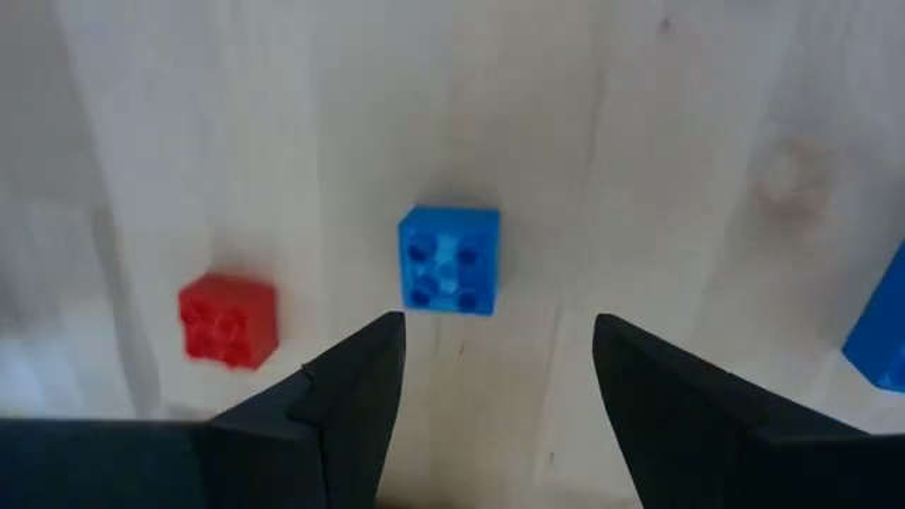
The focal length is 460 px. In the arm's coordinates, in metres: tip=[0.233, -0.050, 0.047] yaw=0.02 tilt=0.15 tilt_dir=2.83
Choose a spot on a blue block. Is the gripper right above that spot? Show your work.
Blue block: pixel (447, 235)
Where the gripper would land: (509, 262)
Gap right in the picture ≈ -0.019 m
Gap up in the picture ≈ 0.015 m
Picture right, in the arm's axes = (cos(yaw), sin(yaw)) = (cos(0.02), sin(0.02)) = (1.000, 0.020)
Picture up, in the arm's axes = (-sin(yaw), cos(yaw)) = (-0.020, 1.000)
Move = gap right * picture right + gap up * picture up = -0.019 * (1.000, 0.020) + 0.015 * (-0.020, 1.000) = (-0.019, 0.015) m
Goal = tip + move = (0.233, -0.050) + (-0.019, 0.015) = (0.214, -0.035) m
Distance to move = sqrt((-0.019)^2 + 0.015^2) = 0.024 m
Lined up (within 0.02 m)? 0.024 >= 0.02, so no
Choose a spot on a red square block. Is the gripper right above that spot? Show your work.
Red square block: pixel (228, 303)
Where the gripper would land: (509, 262)
Gap right in the picture ≈ -0.109 m
Gap up in the picture ≈ -0.018 m
Picture right, in the arm's axes = (cos(yaw), sin(yaw)) = (cos(0.02), sin(0.02)) = (1.000, 0.020)
Picture up, in the arm's axes = (-sin(yaw), cos(yaw)) = (-0.020, 1.000)
Move = gap right * picture right + gap up * picture up = -0.109 * (1.000, 0.020) + (-0.018) * (-0.020, 1.000) = (-0.109, -0.020) m
Goal = tip + move = (0.233, -0.050) + (-0.109, -0.020) = (0.124, -0.070) m
Distance to move = sqrt((-0.109)^2 + (-0.020)^2) = 0.111 m
Lined up (within 0.02 m)? 0.111 >= 0.02, so no
